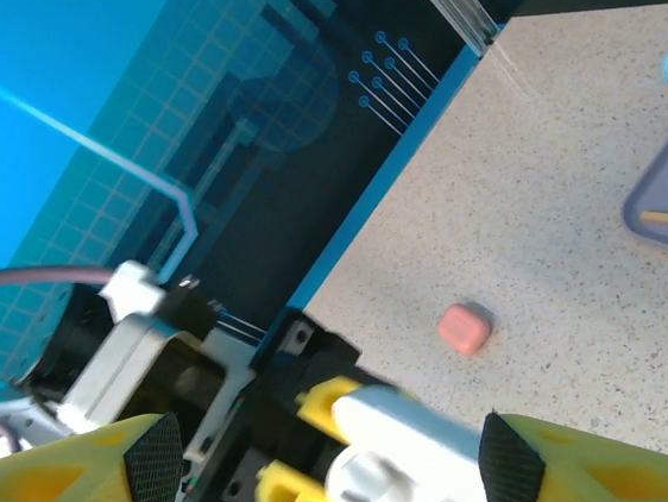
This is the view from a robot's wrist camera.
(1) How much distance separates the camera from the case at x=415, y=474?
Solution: 12.0 centimeters
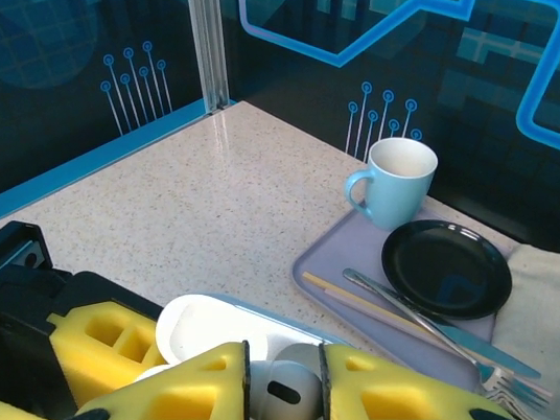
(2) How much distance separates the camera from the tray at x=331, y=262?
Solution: 51.4 centimeters
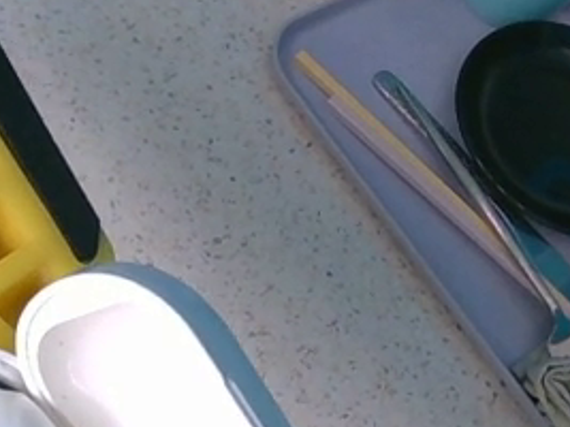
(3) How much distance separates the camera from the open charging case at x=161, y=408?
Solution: 8.8 centimeters
